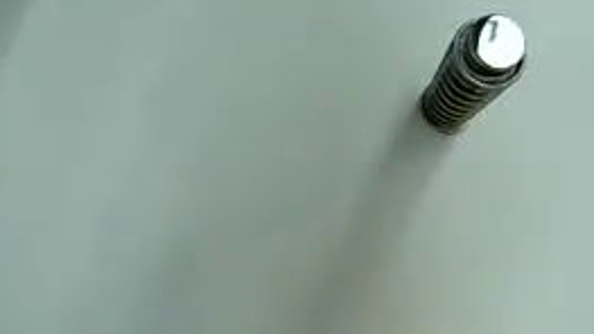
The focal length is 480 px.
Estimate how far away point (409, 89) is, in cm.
14.8
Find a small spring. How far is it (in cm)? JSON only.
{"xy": [484, 57], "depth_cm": 9.0}
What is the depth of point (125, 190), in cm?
14.9
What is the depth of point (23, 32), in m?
0.159
